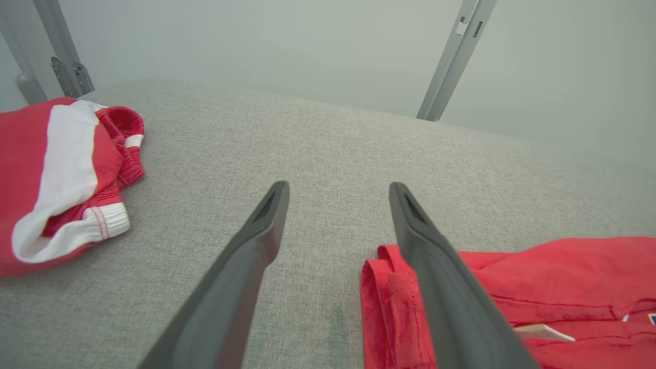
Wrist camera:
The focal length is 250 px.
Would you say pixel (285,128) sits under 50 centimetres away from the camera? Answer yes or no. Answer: yes
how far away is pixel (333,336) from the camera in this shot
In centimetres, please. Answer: 15.2 centimetres
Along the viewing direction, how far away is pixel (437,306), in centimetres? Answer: 6.4 centimetres
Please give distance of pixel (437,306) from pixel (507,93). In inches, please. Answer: 31.8 inches
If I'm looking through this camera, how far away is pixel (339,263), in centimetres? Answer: 18.5 centimetres
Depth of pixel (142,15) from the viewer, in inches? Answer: 23.4 inches
